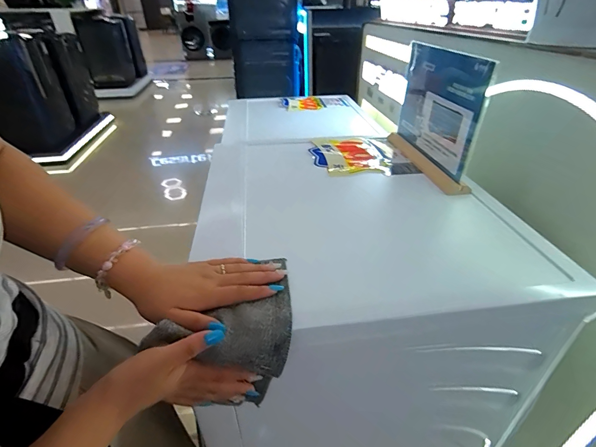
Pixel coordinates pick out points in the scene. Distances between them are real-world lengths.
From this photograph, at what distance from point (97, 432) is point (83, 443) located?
11 millimetres

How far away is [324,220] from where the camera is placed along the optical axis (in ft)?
2.394

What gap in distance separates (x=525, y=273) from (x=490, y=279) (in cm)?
5.0

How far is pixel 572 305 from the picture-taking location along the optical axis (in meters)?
0.406

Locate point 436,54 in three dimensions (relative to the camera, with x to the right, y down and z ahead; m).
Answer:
(0.269, -0.329, 0.651)

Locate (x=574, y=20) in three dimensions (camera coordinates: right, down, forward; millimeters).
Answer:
(425, -311, 512)

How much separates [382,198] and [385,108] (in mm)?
650

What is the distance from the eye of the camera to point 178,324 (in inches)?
13.53

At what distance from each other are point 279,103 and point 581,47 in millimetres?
987

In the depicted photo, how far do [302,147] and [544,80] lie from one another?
47.2 centimetres

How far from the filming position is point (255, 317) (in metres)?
0.362

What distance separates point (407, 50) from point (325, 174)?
0.571 meters

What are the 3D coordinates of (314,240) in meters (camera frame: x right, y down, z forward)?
(0.036, 0.035, 0.714)

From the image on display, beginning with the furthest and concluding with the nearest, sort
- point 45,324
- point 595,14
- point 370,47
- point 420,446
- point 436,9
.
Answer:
point 370,47, point 436,9, point 420,446, point 595,14, point 45,324

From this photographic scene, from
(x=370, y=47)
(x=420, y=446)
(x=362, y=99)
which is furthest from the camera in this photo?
(x=362, y=99)

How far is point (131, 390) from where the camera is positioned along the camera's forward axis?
0.300 m

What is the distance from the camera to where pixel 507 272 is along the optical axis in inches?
19.44

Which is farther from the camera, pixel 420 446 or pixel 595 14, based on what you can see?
pixel 420 446

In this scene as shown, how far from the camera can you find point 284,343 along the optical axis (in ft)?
1.154

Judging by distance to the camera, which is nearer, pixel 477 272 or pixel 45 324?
pixel 45 324

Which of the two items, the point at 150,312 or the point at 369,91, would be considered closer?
the point at 150,312

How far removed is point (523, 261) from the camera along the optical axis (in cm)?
48.2

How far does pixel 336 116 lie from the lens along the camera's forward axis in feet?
4.065
